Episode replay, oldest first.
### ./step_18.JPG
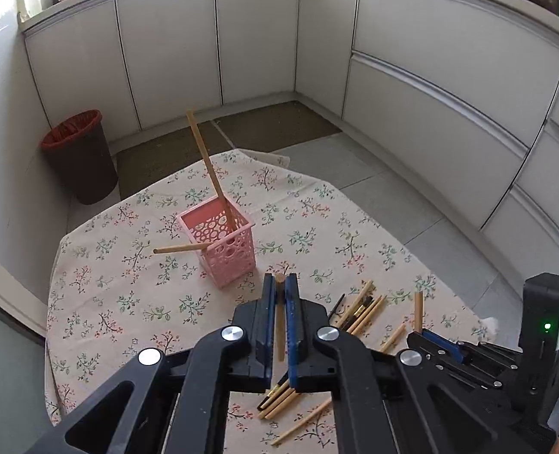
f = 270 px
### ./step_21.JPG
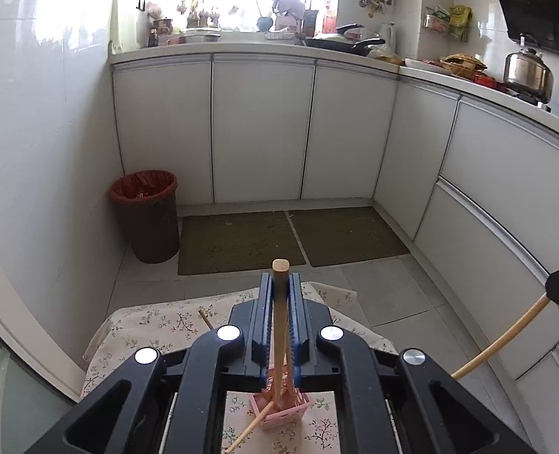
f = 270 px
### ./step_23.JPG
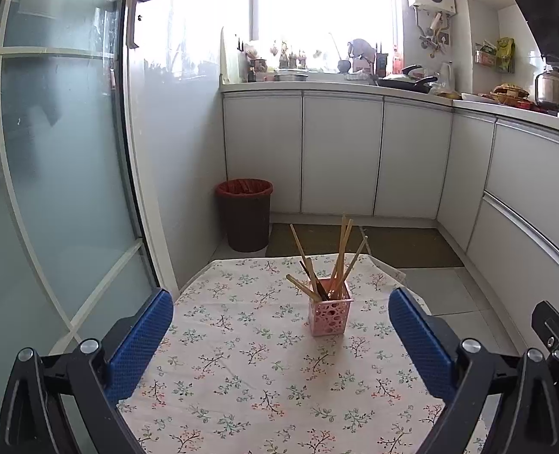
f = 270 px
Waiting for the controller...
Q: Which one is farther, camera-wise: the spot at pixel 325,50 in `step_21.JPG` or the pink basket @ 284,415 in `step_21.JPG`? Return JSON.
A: {"estimate": "spot at pixel 325,50 in `step_21.JPG`"}
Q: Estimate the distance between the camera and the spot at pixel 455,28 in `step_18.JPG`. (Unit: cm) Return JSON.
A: {"estimate_cm": 44.8}
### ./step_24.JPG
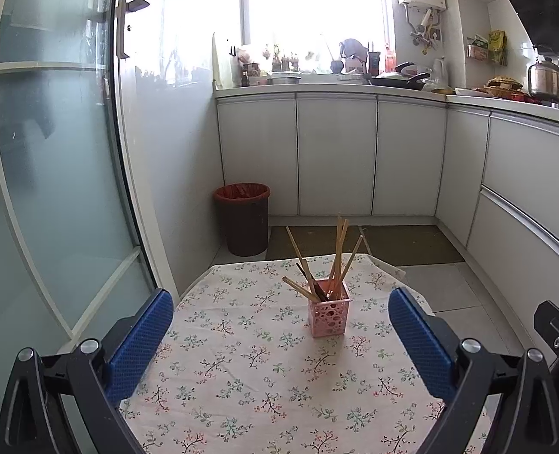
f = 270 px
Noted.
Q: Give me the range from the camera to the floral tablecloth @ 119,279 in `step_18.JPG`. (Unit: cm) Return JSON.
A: {"estimate_cm": 37.6}
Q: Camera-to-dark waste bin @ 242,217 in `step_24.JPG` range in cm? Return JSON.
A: {"estimate_cm": 118.0}
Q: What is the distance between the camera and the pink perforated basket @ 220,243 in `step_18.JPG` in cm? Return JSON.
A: {"estimate_cm": 30.8}
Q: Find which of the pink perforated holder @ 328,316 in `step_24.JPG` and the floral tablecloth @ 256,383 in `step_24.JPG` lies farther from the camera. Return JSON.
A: {"estimate": "pink perforated holder"}
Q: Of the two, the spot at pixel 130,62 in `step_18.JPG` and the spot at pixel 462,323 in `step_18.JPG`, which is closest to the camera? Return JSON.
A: {"estimate": "spot at pixel 462,323 in `step_18.JPG`"}
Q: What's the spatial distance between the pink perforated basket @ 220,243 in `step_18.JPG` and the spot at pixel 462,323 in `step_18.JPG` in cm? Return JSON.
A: {"estimate_cm": 38.5}
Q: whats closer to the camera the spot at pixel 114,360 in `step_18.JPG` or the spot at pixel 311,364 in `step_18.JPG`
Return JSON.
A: {"estimate": "spot at pixel 311,364 in `step_18.JPG`"}
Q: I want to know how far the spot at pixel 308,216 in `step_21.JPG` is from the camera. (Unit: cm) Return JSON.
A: {"estimate_cm": 131.4}
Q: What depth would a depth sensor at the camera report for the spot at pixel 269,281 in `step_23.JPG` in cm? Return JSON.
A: {"estimate_cm": 67.4}
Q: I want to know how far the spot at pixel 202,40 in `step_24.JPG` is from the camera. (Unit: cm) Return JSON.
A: {"estimate_cm": 95.2}
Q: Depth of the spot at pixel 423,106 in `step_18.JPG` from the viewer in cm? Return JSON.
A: {"estimate_cm": 69.4}
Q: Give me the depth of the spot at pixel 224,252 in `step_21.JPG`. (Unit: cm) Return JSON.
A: {"estimate_cm": 105.8}
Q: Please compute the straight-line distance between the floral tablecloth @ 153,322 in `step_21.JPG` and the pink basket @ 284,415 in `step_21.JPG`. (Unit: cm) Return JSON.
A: {"estimate_cm": 32.4}
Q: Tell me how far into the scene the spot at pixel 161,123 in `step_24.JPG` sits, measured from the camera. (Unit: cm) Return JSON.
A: {"estimate_cm": 74.4}
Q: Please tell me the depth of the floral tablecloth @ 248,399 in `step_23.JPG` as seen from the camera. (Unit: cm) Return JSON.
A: {"estimate_cm": 38.2}
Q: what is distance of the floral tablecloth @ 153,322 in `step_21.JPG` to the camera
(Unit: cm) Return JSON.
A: {"estimate_cm": 46.8}
